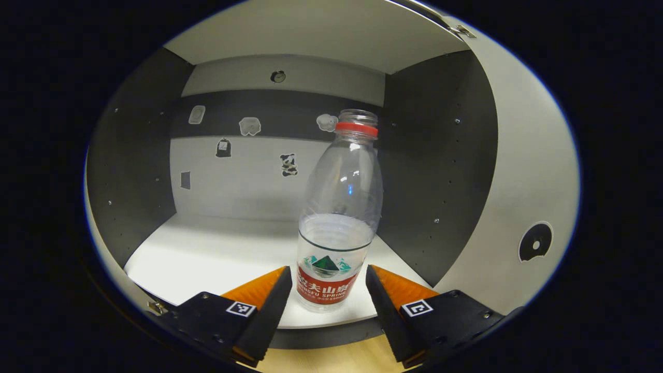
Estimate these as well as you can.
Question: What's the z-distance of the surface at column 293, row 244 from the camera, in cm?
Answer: Roughly 28.5 centimetres from the viewpoint.

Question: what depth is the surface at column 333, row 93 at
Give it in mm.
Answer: Roughly 303 millimetres.

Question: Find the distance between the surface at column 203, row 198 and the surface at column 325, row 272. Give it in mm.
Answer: It comes to 340 millimetres.

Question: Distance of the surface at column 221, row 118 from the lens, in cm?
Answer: That's 25.8 centimetres.

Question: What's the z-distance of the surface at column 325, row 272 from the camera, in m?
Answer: Roughly 0.105 metres.

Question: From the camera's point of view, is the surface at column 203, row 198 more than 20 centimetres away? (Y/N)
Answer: Y

